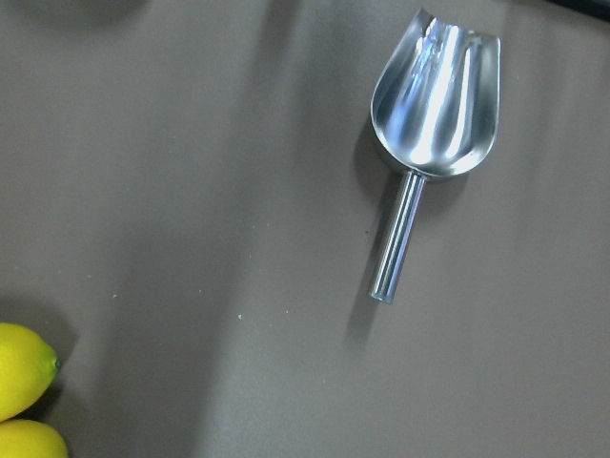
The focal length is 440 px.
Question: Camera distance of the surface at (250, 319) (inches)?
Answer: 13.7

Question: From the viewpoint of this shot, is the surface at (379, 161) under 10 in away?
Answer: nope

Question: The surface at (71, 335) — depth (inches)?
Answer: 13.3

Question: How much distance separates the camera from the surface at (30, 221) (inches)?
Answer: 13.4

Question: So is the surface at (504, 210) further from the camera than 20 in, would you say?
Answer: nope

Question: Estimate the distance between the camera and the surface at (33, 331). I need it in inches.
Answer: 12.6

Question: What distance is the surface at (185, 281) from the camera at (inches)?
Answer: 13.6

